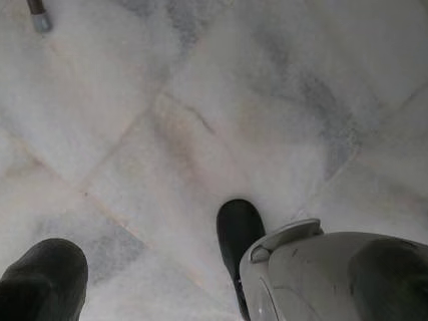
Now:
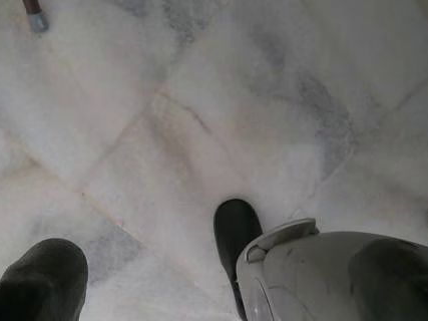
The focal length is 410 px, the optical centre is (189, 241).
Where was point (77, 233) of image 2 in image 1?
[80, 233]
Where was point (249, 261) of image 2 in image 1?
[253, 261]
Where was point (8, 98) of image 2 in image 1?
[12, 98]
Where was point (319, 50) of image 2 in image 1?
[322, 51]
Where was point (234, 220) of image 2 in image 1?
[236, 220]
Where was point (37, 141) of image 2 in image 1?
[40, 141]
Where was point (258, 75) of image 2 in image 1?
[261, 75]
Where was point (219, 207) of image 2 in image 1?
[221, 207]
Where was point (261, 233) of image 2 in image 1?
[264, 233]
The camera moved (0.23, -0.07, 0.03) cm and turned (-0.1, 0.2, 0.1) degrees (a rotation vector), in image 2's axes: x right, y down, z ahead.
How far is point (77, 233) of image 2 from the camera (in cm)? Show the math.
Same point in image 1: (80, 233)
Lens distortion: small
With the camera's turn undone = (80, 233) rotated by (0.1, -0.2, -0.1) degrees = (78, 232)
Disparity in x = 78 - 77 = 1 px, too small to triangulate
Estimated depth: about 61.6 cm
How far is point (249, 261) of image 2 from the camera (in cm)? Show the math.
Same point in image 1: (253, 261)
Lens distortion: small
With the camera's turn undone = (253, 261) rotated by (0.1, -0.2, -0.1) degrees = (252, 260)
Disparity in x = 252 - 249 = 3 px, too small to triangulate
Estimated depth: about 36.5 cm
